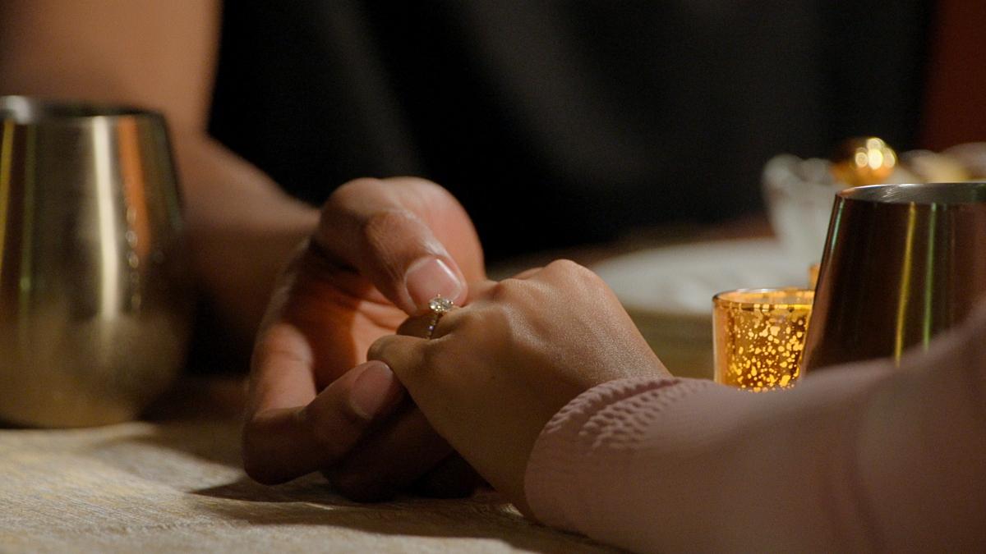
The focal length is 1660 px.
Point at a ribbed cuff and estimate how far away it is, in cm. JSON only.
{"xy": [593, 445], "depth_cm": 65.6}
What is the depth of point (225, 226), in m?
1.10
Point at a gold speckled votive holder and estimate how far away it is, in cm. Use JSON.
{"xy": [760, 336], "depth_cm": 75.1}
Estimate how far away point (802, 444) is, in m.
0.59
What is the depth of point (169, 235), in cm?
93.3
